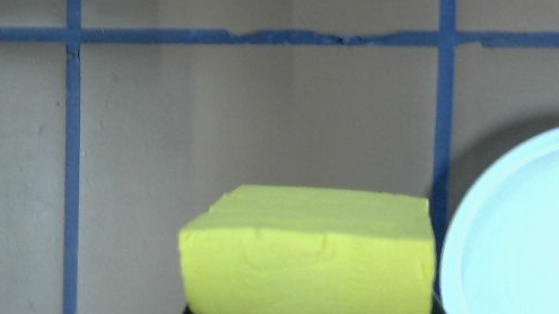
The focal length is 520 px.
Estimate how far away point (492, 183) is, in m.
0.306
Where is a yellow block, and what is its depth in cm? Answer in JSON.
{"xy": [307, 281], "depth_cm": 12.6}
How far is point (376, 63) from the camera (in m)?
0.325
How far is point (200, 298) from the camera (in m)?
0.131
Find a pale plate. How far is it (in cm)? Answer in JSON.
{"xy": [533, 265], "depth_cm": 31.6}
